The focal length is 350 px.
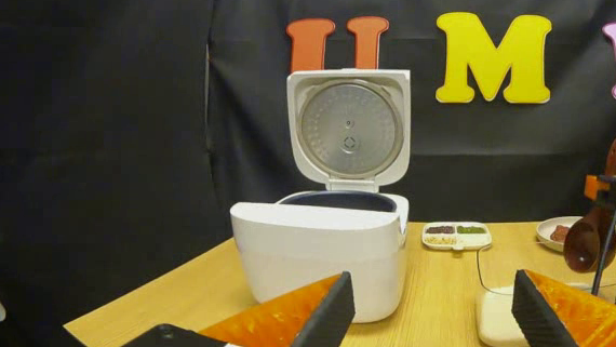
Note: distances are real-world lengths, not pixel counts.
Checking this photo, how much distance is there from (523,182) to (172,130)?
1.040 meters

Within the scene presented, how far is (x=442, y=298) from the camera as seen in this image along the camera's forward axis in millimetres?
479

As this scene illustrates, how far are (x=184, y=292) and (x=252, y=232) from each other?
25.6 centimetres

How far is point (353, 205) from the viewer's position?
0.619 meters

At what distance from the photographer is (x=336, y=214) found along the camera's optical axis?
410 mm

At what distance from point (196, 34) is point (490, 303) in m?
1.076

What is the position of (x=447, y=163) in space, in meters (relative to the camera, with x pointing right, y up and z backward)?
(0.388, 0.027, -0.907)

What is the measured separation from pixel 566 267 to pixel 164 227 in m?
1.016

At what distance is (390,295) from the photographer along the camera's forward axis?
41.8cm

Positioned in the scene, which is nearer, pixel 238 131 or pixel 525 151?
pixel 525 151

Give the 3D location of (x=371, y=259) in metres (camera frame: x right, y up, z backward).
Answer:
(0.066, -0.113, -0.384)

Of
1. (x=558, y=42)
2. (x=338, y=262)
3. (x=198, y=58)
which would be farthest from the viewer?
(x=198, y=58)

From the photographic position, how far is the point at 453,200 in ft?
3.033

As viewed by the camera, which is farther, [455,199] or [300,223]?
[455,199]

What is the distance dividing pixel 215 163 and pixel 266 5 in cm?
59.3

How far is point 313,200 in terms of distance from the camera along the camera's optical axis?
62.2 centimetres

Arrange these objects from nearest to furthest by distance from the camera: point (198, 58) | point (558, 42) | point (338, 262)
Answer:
point (338, 262), point (558, 42), point (198, 58)

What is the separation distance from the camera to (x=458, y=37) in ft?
2.680

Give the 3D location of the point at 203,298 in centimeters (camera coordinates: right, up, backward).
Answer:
(-19.3, -23.2, -52.8)

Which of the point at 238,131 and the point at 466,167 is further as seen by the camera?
the point at 238,131

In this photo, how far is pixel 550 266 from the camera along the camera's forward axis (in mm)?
499

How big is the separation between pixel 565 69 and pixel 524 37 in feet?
0.544

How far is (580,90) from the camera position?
0.714m
